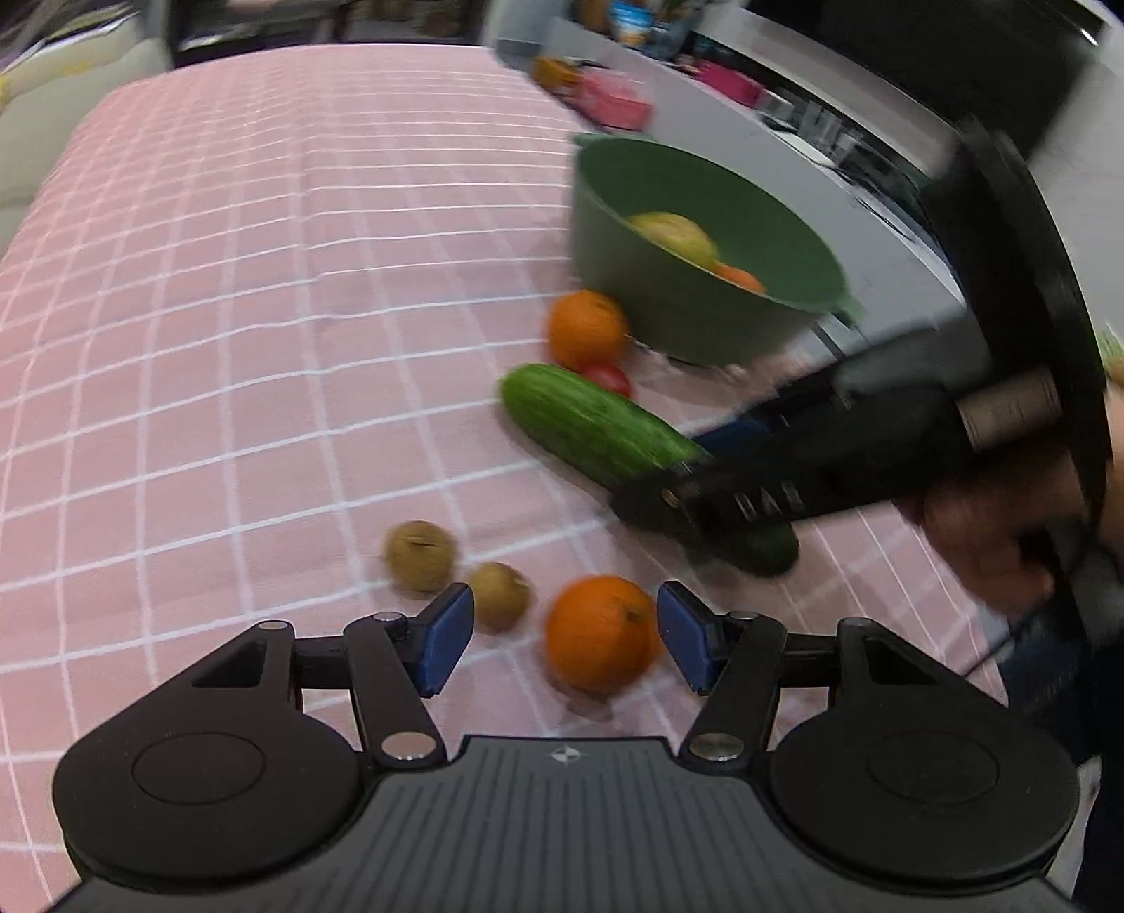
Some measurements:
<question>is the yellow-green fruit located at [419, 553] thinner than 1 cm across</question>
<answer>No</answer>
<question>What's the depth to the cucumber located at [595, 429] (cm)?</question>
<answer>22.5 cm</answer>
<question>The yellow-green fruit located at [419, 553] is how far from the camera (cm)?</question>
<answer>18.3 cm</answer>
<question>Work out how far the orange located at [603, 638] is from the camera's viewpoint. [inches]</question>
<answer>6.9 in</answer>
